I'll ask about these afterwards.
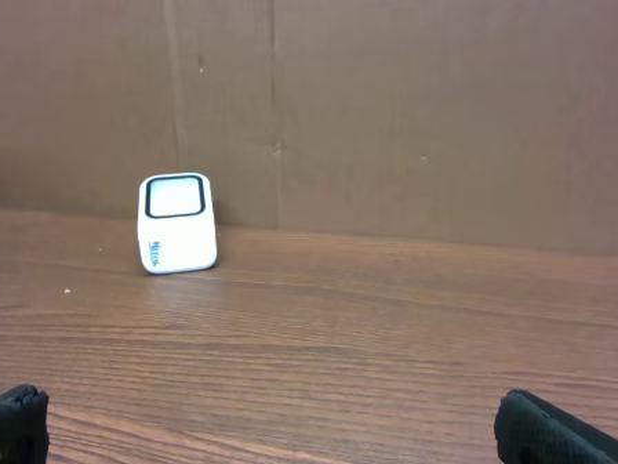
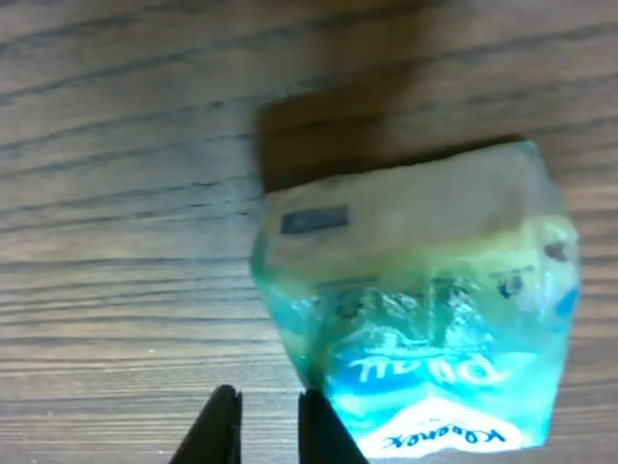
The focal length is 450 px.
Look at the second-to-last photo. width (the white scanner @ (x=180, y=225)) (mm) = 91
